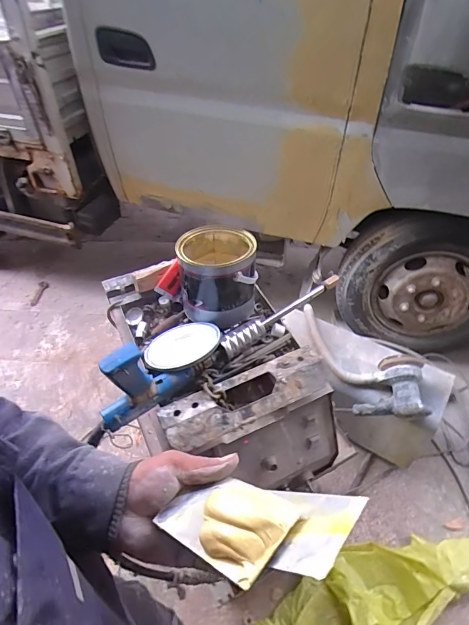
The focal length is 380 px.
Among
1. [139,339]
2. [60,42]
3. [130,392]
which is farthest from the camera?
[60,42]

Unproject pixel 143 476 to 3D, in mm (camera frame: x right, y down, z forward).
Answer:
(-90, 162, 375)

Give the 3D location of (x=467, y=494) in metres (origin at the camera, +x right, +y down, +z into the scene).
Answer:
(0.853, 0.667, 1.393)

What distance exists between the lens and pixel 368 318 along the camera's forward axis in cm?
170.8

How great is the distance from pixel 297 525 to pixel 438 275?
142.8cm

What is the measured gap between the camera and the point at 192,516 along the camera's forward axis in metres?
0.343

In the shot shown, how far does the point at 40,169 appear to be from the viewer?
6.023ft

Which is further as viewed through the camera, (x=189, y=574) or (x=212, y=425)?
(x=189, y=574)

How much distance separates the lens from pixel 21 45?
1.624m

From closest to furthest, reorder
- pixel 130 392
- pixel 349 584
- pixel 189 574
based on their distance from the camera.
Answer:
pixel 130 392, pixel 189 574, pixel 349 584

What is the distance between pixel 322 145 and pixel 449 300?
2.655 feet

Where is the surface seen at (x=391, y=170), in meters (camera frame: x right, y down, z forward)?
(0.523, -0.475, 1.272)

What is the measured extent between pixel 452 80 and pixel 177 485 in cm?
127.4

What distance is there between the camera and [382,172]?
1.287 meters

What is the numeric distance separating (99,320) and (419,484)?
5.519 ft

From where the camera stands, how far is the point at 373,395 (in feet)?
4.169

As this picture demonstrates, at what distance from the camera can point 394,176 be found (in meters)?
1.281

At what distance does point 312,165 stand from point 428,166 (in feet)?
1.210

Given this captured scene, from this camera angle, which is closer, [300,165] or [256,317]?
[256,317]

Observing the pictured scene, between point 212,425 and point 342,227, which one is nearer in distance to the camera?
point 212,425

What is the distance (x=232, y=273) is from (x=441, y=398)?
92.9cm

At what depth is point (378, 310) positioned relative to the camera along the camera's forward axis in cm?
166.9

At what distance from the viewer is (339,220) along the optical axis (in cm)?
146.0
